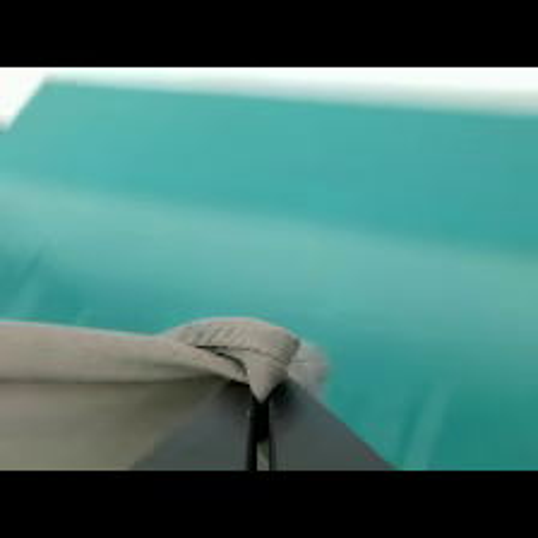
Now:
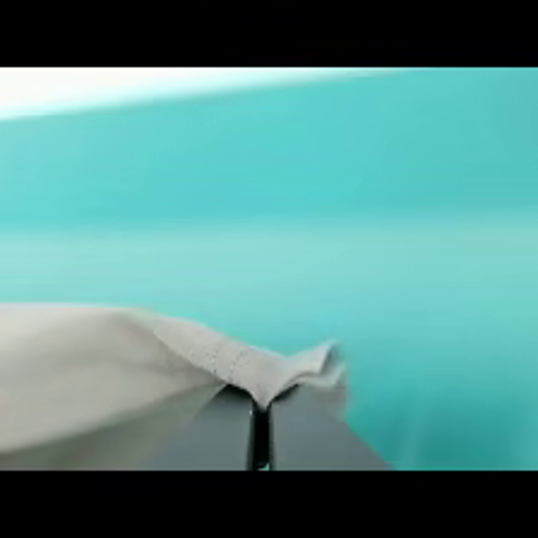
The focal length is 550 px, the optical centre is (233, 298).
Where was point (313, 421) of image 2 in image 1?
on the gripper
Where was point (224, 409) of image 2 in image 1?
on the gripper
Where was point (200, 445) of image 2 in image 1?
on the gripper
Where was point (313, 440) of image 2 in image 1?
on the gripper
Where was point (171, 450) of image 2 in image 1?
on the gripper
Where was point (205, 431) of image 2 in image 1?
on the gripper
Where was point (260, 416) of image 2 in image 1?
on the gripper
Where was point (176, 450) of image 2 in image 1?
on the gripper
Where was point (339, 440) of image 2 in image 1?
on the gripper
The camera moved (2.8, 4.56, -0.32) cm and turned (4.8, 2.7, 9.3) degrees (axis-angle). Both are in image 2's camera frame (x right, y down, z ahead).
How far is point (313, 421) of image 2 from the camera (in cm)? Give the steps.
Same point in image 1: it moves with the camera, so can't triangulate
Depth by eye: about 12.4 cm
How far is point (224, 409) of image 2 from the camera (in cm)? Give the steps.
Same point in image 1: it moves with the camera, so can't triangulate
Depth by eye: about 13.2 cm
